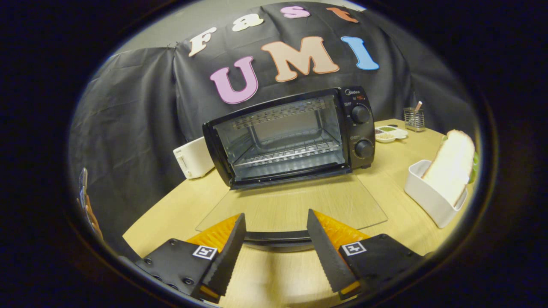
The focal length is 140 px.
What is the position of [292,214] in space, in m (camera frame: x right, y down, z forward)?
(0.027, 0.112, 0.229)

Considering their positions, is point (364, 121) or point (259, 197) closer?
point (364, 121)

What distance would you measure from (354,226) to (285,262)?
0.116 m

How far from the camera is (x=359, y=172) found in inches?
11.15

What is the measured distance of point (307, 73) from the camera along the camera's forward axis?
591 mm

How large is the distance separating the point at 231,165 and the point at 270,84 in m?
0.582

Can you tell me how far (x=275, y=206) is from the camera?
26.1 centimetres

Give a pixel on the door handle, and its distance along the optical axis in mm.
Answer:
(276, 236), 146 mm

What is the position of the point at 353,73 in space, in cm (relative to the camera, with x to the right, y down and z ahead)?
(41.6, -53.9, 54.0)

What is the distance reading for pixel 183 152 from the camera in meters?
0.494

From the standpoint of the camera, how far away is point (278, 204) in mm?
264

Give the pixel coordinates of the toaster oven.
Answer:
[291, 137]

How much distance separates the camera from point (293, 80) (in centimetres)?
62.2

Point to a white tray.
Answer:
[428,199]

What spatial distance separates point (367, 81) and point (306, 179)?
0.740 metres

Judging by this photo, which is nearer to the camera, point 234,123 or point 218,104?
point 234,123

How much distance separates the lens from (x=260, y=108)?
25.5cm

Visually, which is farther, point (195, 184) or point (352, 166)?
point (195, 184)

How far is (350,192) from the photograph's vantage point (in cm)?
23.7

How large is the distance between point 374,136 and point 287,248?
0.920 ft
